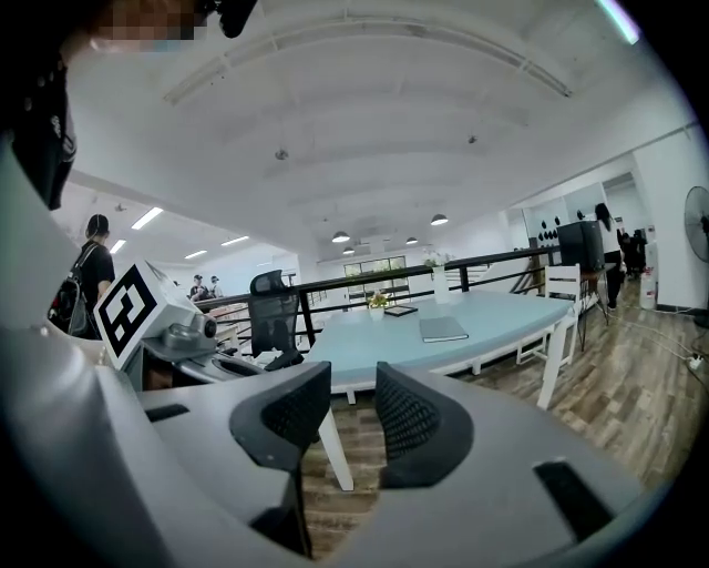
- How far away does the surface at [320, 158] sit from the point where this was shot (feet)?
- 9.6ft.
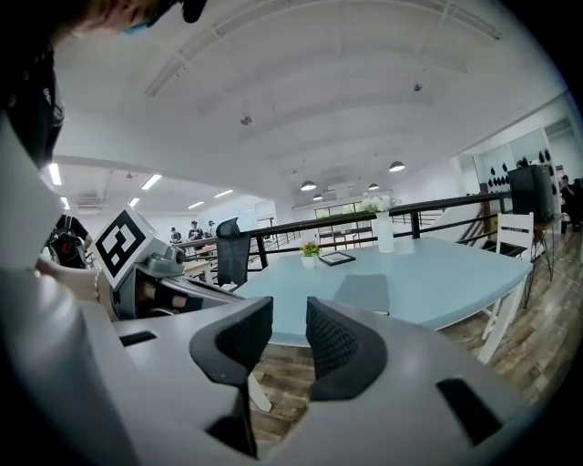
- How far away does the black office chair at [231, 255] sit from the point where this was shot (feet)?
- 3.8ft.
